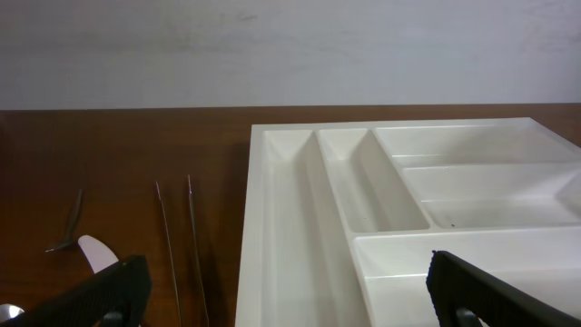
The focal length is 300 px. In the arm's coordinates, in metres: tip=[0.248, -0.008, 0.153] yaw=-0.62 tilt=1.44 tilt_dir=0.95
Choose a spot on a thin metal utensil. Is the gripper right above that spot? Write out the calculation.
Thin metal utensil: pixel (156, 181)
Spot straight below the gripper: below the picture
Offset right in the picture ≈ -0.181 m
Offset up in the picture ≈ 0.258 m
Picture right, in the arm's axes = (cos(yaw), sin(yaw)) = (cos(-0.62), sin(-0.62)) = (0.814, -0.581)
Picture up, in the arm's axes = (-sin(yaw), cos(yaw)) = (0.581, 0.814)
Move = offset right * picture right + offset up * picture up = -0.181 * (0.814, -0.581) + 0.258 * (0.581, 0.814) = (0.003, 0.315) m
Target = tip + move = (0.248, -0.008) + (0.003, 0.315) = (0.251, 0.307) m
Length of the move = sqrt(0.003^2 + 0.315^2) = 0.315 m
Lined up (within 0.02 m)? 0.315 >= 0.02, so no
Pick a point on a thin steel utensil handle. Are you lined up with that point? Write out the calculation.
Thin steel utensil handle: pixel (191, 195)
Spot straight below the gripper: below the picture
Offset right in the picture ≈ -0.126 m
Offset up in the picture ≈ 0.230 m
Picture right, in the arm's axes = (cos(yaw), sin(yaw)) = (cos(-0.62), sin(-0.62)) = (0.814, -0.581)
Picture up, in the arm's axes = (-sin(yaw), cos(yaw)) = (0.581, 0.814)
Move = offset right * picture right + offset up * picture up = -0.126 * (0.814, -0.581) + 0.230 * (0.581, 0.814) = (0.031, 0.260) m
Target = tip + move = (0.248, -0.008) + (0.031, 0.260) = (0.279, 0.252) m
Length of the move = sqrt(0.031^2 + 0.260^2) = 0.262 m
Lined up (within 0.02 m)? 0.262 >= 0.02, so no
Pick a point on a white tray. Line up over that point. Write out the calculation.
White tray: pixel (374, 192)
Spot straight below the gripper: below the picture
Offset right in the picture ≈ 0.107 m
Offset up in the picture ≈ 0.232 m
Picture right, in the arm's axes = (cos(yaw), sin(yaw)) = (cos(-0.62), sin(-0.62)) = (0.814, -0.581)
Picture up, in the arm's axes = (-sin(yaw), cos(yaw)) = (0.581, 0.814)
Move = offset right * picture right + offset up * picture up = 0.107 * (0.814, -0.581) + 0.232 * (0.581, 0.814) = (0.222, 0.127) m
Target = tip + move = (0.248, -0.008) + (0.222, 0.127) = (0.470, 0.119) m
Length of the move = sqrt(0.222^2 + 0.127^2) = 0.256 m
Lined up to begin with (within 0.02 m)? 0.256 >= 0.02, so no
